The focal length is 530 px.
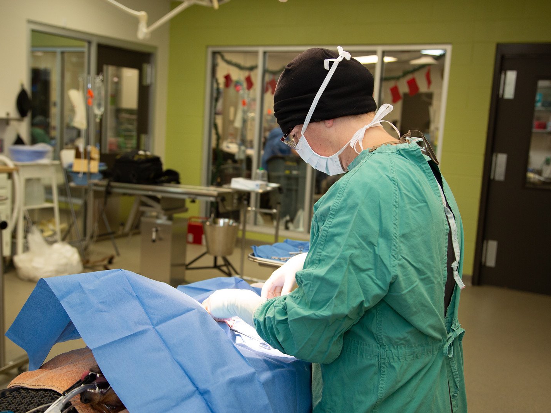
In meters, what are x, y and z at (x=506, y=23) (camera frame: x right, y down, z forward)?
(2.03, -1.61, 4.66)

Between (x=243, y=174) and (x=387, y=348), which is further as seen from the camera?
(x=243, y=174)

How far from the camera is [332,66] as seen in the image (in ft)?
3.78

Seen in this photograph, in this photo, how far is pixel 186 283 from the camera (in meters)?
4.24

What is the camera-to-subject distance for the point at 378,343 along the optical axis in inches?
40.9

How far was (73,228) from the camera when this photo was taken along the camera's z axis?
5560 mm

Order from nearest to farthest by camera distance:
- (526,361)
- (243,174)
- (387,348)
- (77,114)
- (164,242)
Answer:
(387,348), (526,361), (164,242), (77,114), (243,174)

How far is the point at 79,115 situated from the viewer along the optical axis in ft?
16.8

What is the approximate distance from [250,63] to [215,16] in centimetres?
66

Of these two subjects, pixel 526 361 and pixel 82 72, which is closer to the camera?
pixel 526 361

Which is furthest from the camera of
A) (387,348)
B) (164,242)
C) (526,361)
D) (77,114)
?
(77,114)

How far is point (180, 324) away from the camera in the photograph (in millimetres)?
1188

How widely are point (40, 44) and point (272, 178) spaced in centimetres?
269

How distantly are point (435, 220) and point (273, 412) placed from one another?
0.55 meters

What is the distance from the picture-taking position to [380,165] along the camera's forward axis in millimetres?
1031

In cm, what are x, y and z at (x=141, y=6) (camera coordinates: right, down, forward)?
(-148, -222, 584)

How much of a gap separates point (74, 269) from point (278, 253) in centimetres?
262

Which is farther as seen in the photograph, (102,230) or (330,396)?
(102,230)

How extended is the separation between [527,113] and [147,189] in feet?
11.0

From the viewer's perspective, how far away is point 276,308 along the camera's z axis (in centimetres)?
105

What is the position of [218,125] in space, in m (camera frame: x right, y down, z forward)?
(-0.67, -0.95, 6.16)

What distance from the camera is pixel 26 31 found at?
4692 millimetres

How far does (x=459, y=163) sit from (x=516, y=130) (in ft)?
1.84
